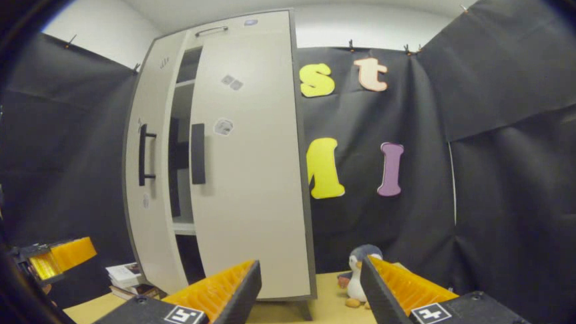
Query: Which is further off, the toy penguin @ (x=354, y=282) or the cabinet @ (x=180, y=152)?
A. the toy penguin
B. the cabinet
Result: B. the cabinet
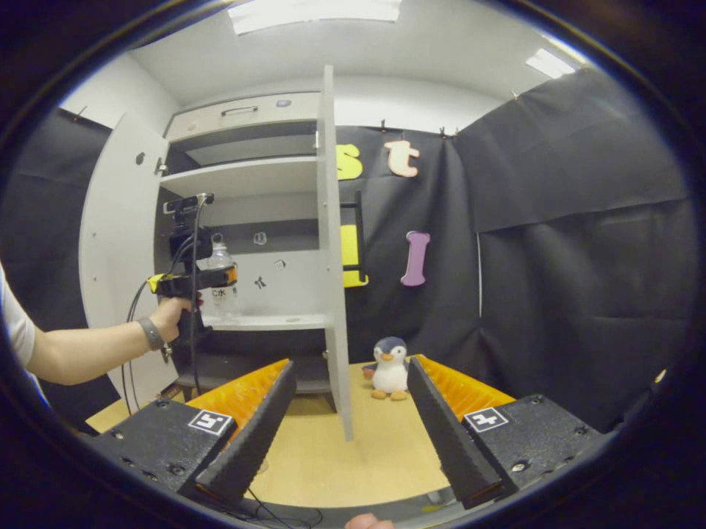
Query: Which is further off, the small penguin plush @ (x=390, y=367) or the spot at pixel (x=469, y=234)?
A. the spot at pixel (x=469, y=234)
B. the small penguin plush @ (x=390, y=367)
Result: A. the spot at pixel (x=469, y=234)
